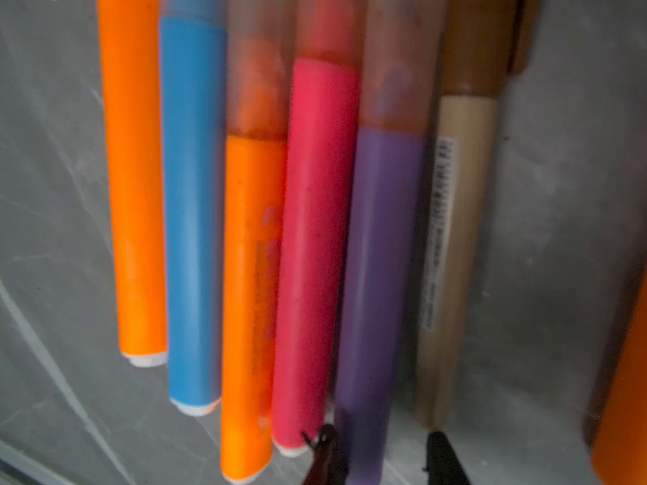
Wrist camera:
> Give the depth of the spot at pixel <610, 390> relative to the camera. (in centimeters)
approximately 8.4 centimeters
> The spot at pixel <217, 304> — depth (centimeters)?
approximately 10.0 centimeters
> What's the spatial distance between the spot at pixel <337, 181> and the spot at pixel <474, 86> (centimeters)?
approximately 3.3 centimeters
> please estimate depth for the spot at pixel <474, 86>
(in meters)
approximately 0.068 meters
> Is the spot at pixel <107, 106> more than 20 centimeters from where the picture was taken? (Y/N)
N
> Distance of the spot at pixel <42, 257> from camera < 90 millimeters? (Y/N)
N
